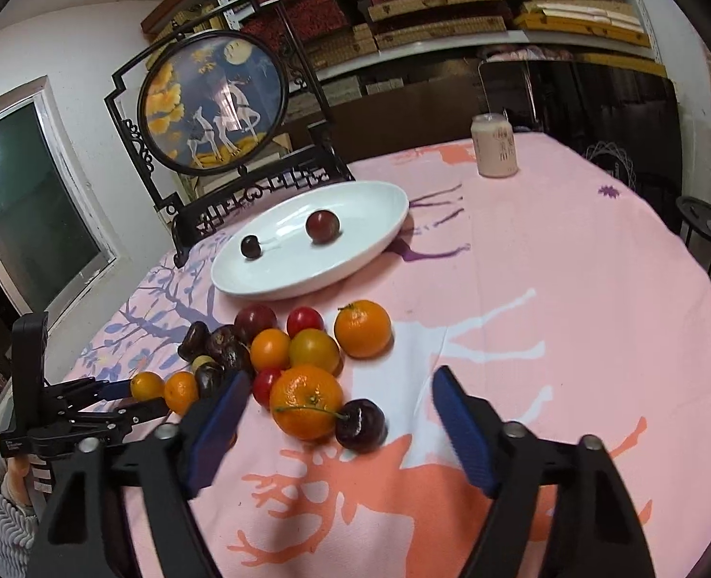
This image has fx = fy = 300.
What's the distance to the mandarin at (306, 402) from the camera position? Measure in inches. approx. 6.1 in
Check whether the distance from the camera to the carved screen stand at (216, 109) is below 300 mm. no
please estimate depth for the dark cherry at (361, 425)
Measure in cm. approx. 14.4 cm
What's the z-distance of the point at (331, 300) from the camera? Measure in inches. approx. 10.9 in
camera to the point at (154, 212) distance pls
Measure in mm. approx. 1250 mm
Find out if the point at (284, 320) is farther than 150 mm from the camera yes
